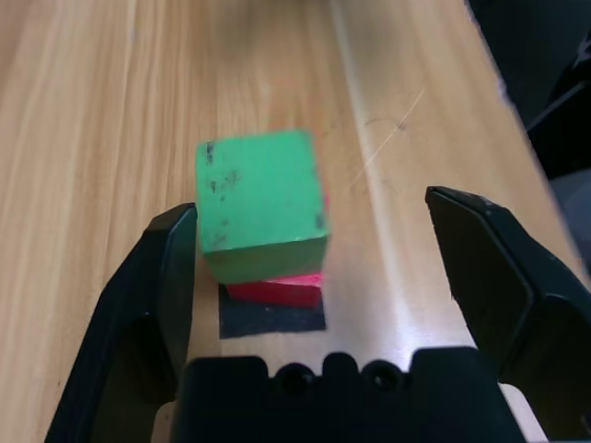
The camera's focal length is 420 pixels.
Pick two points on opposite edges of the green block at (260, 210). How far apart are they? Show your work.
Real span ≈ 5.4 cm
Edges: (251, 135), (270, 278)
Span in the image = √((270 - 251)² + (278 - 135)²) = 144 px
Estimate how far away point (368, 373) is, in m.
0.061
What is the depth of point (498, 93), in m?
0.246
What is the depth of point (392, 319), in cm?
19.3
